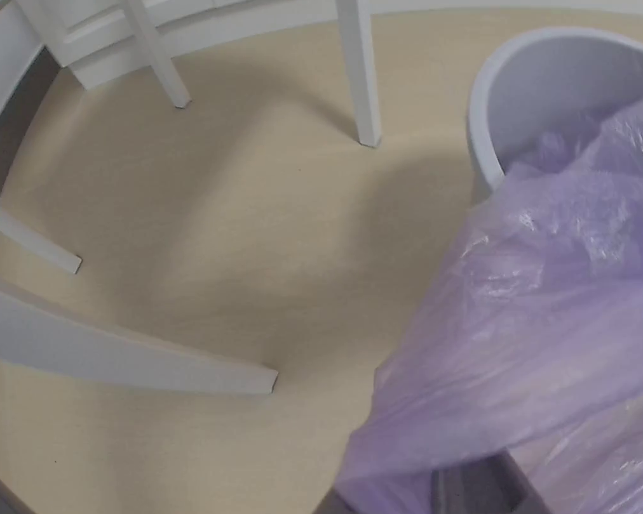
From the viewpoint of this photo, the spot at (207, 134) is 529 millimetres away.
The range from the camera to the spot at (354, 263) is 387 millimetres.
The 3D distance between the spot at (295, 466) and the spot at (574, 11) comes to 1010 millimetres.
